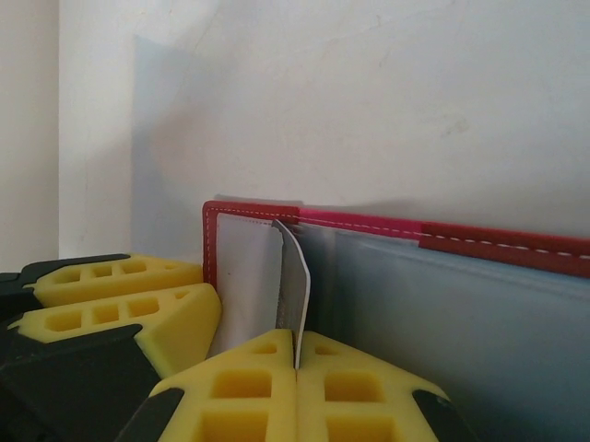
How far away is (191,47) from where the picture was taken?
175 millimetres

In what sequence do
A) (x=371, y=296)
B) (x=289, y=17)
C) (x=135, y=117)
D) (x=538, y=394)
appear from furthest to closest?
(x=135, y=117), (x=289, y=17), (x=371, y=296), (x=538, y=394)

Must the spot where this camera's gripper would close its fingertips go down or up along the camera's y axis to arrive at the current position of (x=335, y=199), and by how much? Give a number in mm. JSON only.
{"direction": "up", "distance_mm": 40}

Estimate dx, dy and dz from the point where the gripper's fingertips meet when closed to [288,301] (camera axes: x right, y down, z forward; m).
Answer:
(-0.003, -0.010, 0.011)

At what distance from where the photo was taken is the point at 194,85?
6.83 inches

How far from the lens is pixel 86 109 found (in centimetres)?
37.8

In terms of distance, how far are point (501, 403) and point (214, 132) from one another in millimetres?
137

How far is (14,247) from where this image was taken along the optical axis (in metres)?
0.541

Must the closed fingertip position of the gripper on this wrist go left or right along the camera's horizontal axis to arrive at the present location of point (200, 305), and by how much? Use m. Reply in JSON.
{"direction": "left", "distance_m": 0.035}

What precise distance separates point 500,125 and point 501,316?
0.118 ft

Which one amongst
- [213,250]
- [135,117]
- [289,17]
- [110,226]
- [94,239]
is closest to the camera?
[289,17]

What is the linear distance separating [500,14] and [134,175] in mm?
231

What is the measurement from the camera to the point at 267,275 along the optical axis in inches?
4.85

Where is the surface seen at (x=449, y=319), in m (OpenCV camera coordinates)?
(0.032, 0.021, 0.075)

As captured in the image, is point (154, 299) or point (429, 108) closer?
point (429, 108)

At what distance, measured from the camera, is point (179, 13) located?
18.7 centimetres

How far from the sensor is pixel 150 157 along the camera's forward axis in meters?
0.220

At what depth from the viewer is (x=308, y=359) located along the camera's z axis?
2.95 inches

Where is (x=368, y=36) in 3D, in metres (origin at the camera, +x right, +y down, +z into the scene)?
(0.019, -0.048, 0.093)

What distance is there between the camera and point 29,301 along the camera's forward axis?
127 millimetres

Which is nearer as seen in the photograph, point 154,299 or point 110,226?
point 154,299

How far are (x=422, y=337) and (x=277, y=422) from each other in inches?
1.57

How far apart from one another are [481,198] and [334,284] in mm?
44

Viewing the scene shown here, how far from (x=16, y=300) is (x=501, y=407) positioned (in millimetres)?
148

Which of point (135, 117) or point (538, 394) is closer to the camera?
point (538, 394)

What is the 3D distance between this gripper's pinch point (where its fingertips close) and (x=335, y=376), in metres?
0.025

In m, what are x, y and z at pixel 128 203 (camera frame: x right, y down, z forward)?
(-0.117, -0.013, 0.256)
